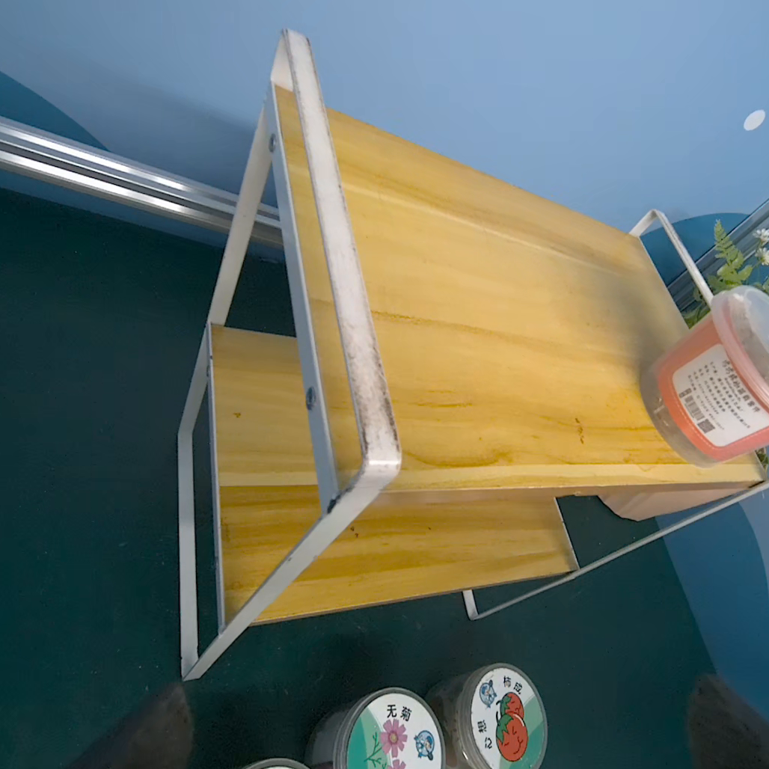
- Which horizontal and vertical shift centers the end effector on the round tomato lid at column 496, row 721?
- Go 44 millimetres to the right and 313 millimetres down.
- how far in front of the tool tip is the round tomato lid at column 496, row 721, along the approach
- 190 millimetres from the fingertips.
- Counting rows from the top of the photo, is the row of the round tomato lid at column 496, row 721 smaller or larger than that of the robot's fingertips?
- The row number is larger for the round tomato lid at column 496, row 721.
